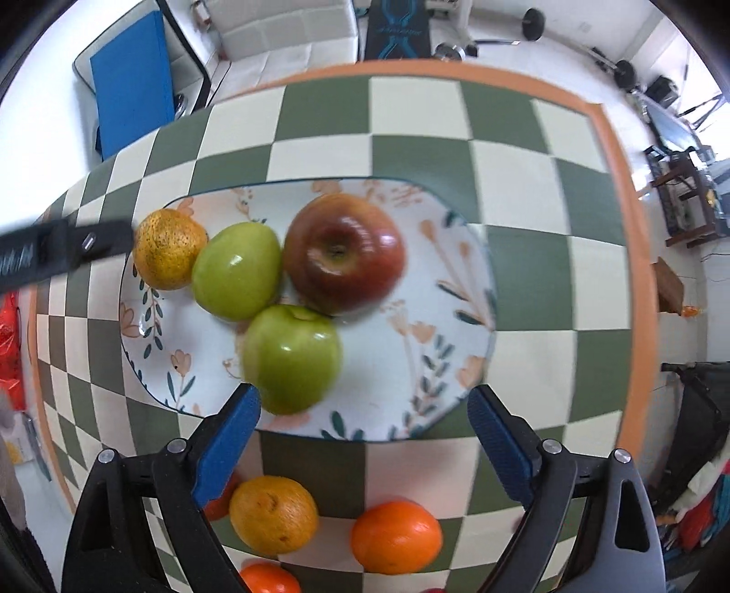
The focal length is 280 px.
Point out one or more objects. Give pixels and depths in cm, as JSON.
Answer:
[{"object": "yellow-orange citrus", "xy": [167, 250], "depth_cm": 14.0}, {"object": "red apple", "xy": [344, 252], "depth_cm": 12.5}, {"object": "green-and-cream checkered tablecloth", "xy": [410, 128], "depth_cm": 19.1}]

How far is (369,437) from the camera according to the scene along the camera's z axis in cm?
15.4

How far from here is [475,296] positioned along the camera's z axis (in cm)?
16.0

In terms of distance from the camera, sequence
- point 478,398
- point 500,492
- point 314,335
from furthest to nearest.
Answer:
point 500,492 > point 314,335 > point 478,398

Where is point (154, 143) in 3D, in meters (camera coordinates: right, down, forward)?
(-0.236, -0.188, 0.211)

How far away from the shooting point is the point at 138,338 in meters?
0.18

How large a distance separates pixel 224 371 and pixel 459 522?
8.80 inches

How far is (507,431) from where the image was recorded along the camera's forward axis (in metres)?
0.08

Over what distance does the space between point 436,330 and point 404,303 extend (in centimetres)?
2.6

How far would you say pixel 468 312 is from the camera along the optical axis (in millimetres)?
163

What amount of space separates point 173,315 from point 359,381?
155 millimetres

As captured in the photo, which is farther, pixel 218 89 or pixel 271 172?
pixel 218 89

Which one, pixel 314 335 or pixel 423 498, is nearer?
pixel 314 335

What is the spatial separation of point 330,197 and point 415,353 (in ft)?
0.35

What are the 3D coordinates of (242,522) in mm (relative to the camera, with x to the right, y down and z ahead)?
(-78, 139, 131)

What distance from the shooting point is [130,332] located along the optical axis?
174 millimetres

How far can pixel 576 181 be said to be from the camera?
0.588 feet

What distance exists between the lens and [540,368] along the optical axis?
6.94 inches
